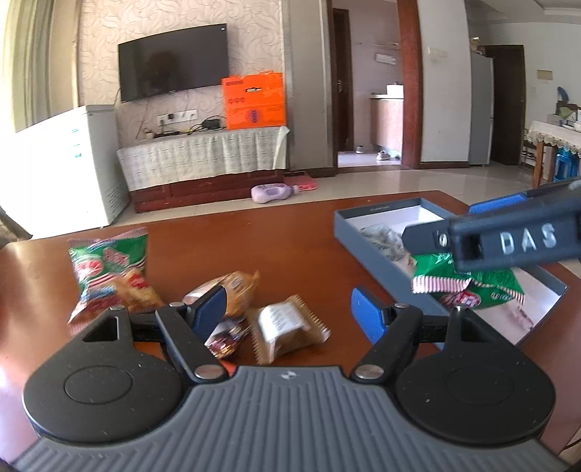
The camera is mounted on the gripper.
Prompt: Tell which is farther away: the green packet located at [479, 285] or the orange carton located at [254, 100].
Response: The orange carton

Prompt: Tell which is farther away: the brown bun packet located at [240, 287] or the purple bottle located at [271, 192].
Response: The purple bottle

Prompt: Tell which is farther away: the table located at [298, 232] or the white freezer located at [73, 163].
Response: The white freezer

